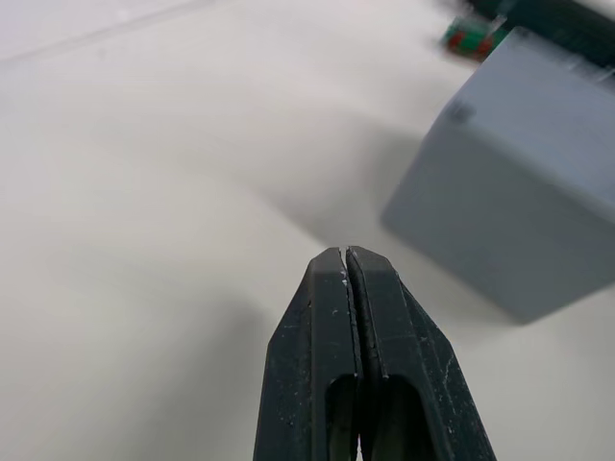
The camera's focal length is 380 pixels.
How far is the point at 330,319 from me, looking through this camera (meters)?
Estimated at 0.065 metres.

The point at 385,321 to the point at 330,319, how far (meters)?
0.009 metres or so.

Estimate the distance between the camera and the point at 599,238. Use meters.
0.108 metres or so.

Compute the depth of the point at 385,321 in camera coordinates. Use meters.
Roughly 0.064 metres from the viewpoint.

Where along the depth axis is the point at 498,306, counting from the camera (meters)?
It's 0.148 metres away.

What is the depth value of the point at 313,244 (meters)?
The depth is 0.147 metres.

What depth does the camera see the point at 354,196 at (meters)?
Its depth is about 0.165 metres.

